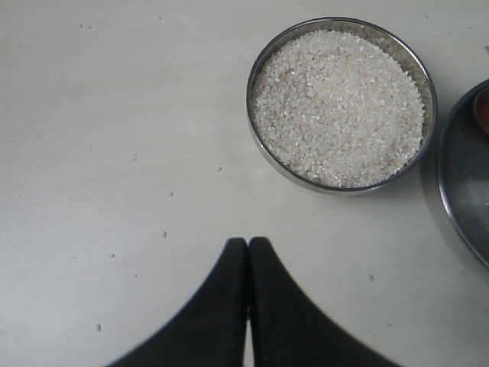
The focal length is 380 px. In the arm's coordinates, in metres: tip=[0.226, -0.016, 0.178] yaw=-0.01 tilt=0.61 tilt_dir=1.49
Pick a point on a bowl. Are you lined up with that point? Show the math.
Bowl: pixel (263, 69)
Spot straight below the gripper: (233, 264)
Offset right in the image ≈ 0.021 m
Offset up in the image ≈ 0.147 m
Image right, in the arm's axes = (cos(yaw), sin(yaw)) = (cos(-0.01), sin(-0.01)) = (1.000, -0.010)
Image up, in the arm's axes = (-sin(yaw), cos(yaw)) = (0.010, 1.000)
Move = offset right * image right + offset up * image up = 0.021 * (1.000, -0.010) + 0.147 * (0.010, 1.000) = (0.022, 0.147) m
Target = tip + move = (0.226, -0.016) + (0.022, 0.147) = (0.248, 0.131) m
Distance to move = sqrt(0.022^2 + 0.147^2) = 0.149 m
Lined up (within 0.02 m)? 0.149 >= 0.02, so no
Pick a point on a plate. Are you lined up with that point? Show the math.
Plate: pixel (466, 192)
Spot straight below the gripper: (233, 264)
Offset right in the image ≈ 0.192 m
Offset up in the image ≈ 0.059 m
Image right, in the arm's axes = (cos(yaw), sin(yaw)) = (cos(-0.01), sin(-0.01)) = (1.000, -0.010)
Image up, in the arm's axes = (-sin(yaw), cos(yaw)) = (0.010, 1.000)
Move = offset right * image right + offset up * image up = 0.192 * (1.000, -0.010) + 0.059 * (0.010, 1.000) = (0.193, 0.057) m
Target = tip + move = (0.226, -0.016) + (0.193, 0.057) = (0.419, 0.041) m
Distance to move = sqrt(0.193^2 + 0.057^2) = 0.201 m
Lined up (within 0.02 m)? 0.201 >= 0.02, so no
